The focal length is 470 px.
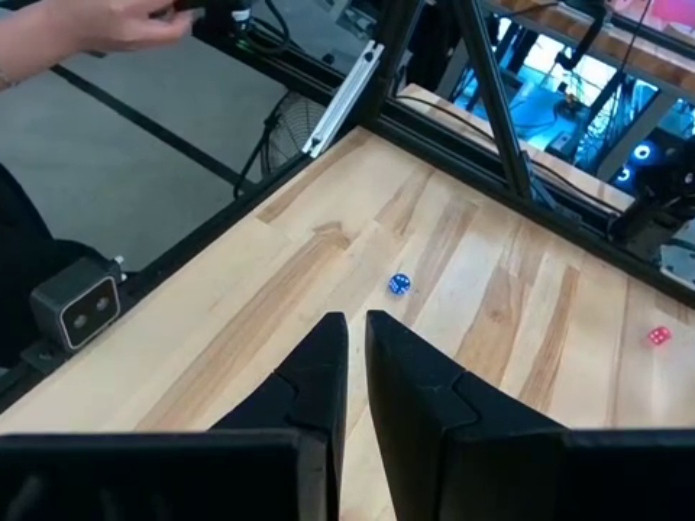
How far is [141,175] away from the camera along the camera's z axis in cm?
165.6

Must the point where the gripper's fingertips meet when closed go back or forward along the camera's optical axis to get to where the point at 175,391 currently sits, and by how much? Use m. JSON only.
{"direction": "forward", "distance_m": 0.207}

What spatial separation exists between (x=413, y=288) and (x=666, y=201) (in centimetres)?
28.4

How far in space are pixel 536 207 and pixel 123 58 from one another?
2.199 meters

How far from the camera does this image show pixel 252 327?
36.9 cm

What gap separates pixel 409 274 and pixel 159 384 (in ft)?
0.807

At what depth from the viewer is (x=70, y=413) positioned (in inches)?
11.32

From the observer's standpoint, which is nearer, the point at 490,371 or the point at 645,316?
the point at 490,371

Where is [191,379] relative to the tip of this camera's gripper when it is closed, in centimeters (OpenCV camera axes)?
(-11.4, 6.6, 21.6)

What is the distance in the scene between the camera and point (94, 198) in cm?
152.2

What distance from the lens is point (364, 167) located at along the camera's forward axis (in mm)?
558

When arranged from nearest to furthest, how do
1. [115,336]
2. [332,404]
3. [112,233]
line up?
[332,404]
[115,336]
[112,233]

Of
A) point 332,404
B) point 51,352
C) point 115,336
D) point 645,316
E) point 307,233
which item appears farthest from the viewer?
point 645,316

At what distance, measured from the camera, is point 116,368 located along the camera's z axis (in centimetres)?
31.5

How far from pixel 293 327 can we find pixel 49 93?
1975 mm

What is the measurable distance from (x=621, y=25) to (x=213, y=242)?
136.3 centimetres

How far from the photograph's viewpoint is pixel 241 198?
0.462 m

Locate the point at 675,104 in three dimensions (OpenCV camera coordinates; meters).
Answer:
(0.921, -0.438, 1.362)

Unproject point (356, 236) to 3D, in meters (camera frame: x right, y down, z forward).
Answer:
(0.009, -0.024, 0.475)

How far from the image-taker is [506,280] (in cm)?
49.5

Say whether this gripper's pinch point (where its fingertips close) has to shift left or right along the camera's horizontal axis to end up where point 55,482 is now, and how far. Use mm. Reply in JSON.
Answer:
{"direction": "left", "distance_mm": 25}

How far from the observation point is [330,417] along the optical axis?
0.063 meters

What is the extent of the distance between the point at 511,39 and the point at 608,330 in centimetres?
237.9

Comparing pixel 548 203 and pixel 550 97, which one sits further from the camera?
pixel 550 97

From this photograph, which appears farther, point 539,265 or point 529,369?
point 539,265

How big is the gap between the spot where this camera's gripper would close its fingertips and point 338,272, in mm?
325

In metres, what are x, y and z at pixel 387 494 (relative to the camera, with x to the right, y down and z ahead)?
(0.026, 0.155, 0.314)
